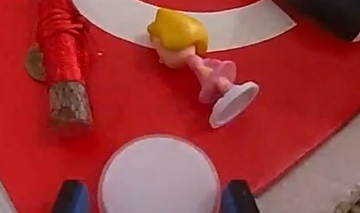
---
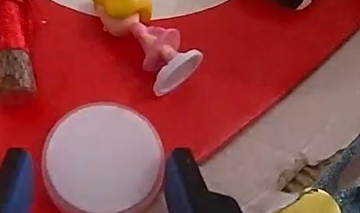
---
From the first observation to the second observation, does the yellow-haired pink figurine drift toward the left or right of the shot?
left
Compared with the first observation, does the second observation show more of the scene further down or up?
down
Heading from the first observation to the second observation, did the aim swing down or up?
down
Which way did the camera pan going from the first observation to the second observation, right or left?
right
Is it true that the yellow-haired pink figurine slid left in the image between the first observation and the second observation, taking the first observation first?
yes
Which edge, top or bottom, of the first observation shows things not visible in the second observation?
top
